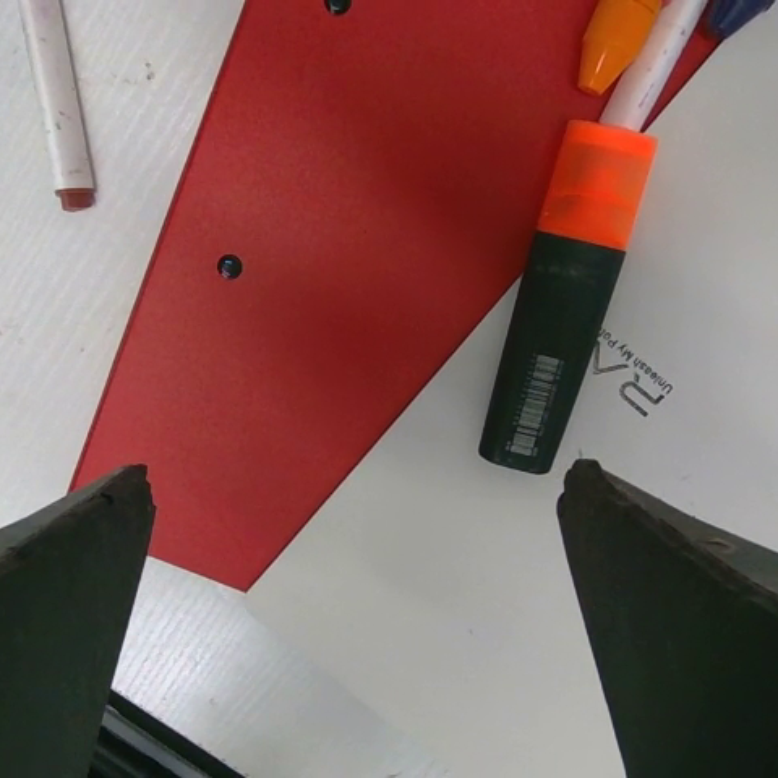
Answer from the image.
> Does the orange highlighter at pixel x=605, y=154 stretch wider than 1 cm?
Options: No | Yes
Yes
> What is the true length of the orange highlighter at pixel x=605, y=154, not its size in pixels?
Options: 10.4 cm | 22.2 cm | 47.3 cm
10.4 cm
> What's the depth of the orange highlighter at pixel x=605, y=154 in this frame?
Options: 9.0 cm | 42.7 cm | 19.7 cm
19.7 cm
